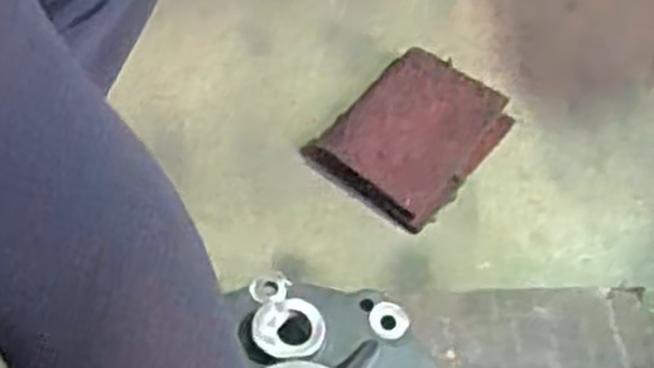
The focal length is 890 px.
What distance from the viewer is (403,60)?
2.843 ft

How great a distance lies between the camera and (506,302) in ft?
2.034

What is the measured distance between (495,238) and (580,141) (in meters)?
0.129

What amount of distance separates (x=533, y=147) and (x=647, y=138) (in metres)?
0.105

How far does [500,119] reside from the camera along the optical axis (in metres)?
0.835

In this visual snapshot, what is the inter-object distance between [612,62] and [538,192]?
0.553ft

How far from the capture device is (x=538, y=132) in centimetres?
85.4

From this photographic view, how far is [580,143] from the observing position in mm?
851

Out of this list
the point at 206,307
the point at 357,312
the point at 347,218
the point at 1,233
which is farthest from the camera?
the point at 347,218

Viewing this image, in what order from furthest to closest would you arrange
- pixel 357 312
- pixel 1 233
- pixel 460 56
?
pixel 460 56 > pixel 357 312 > pixel 1 233

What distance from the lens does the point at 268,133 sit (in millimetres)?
819

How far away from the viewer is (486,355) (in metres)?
0.598

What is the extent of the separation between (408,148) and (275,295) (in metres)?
0.272

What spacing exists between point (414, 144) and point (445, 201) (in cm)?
5.6

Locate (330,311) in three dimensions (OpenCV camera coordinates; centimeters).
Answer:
(0.1, 8.1, 57.5)

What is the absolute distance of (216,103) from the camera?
819 mm

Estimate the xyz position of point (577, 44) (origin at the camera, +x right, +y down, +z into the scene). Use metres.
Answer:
(0.240, -0.135, 0.905)

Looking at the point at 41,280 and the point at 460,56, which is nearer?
the point at 41,280

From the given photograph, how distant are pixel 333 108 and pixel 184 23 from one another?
16.6cm

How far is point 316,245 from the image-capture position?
772 millimetres

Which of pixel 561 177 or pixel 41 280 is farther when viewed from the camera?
pixel 561 177

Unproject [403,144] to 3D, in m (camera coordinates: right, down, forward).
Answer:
(0.066, -0.035, 0.809)

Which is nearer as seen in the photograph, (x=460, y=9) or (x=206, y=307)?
(x=206, y=307)
